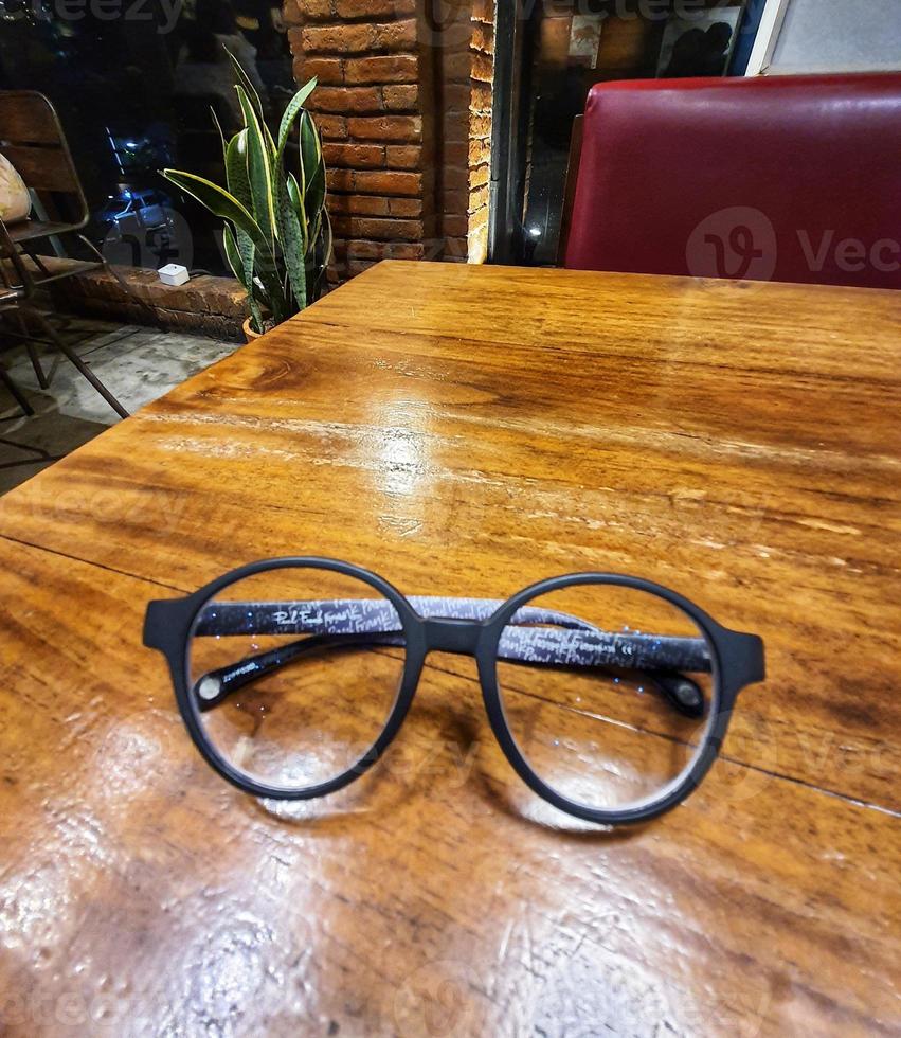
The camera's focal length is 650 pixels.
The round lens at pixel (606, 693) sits 15.1 centimetres from the camera.
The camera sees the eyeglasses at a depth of 15.6 centimetres.
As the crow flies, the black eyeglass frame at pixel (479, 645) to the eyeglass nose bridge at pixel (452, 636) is 0.6 centimetres.
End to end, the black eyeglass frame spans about 13.5 centimetres.
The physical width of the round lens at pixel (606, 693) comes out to 5.0 centimetres.
